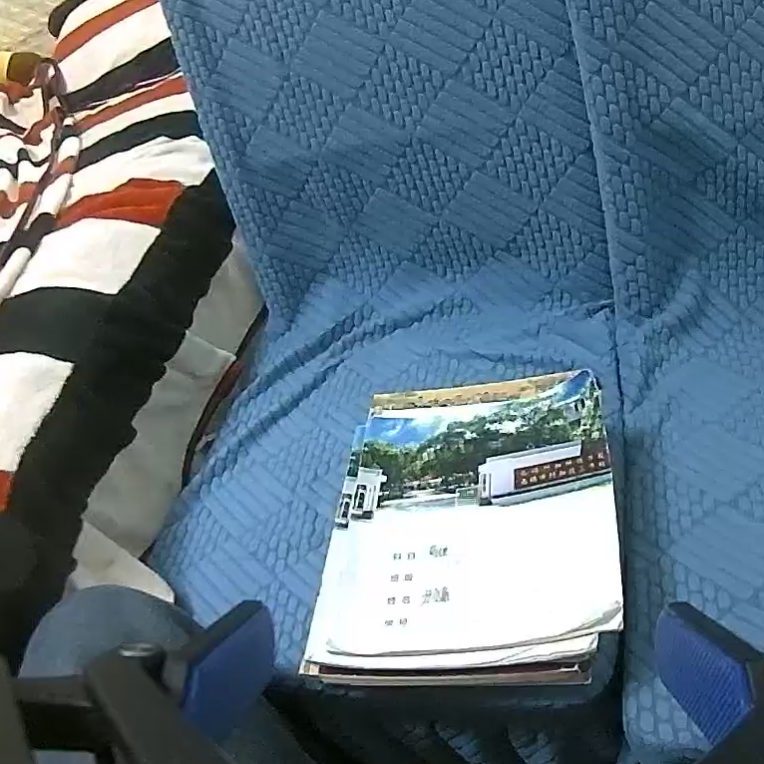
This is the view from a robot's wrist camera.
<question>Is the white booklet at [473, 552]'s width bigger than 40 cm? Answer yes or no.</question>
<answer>no</answer>
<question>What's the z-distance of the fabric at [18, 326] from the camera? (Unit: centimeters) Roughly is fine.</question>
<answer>53</answer>
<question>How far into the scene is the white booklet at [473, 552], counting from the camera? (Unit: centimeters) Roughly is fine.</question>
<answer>43</answer>
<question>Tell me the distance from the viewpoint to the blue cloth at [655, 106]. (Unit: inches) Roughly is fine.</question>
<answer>19</answer>
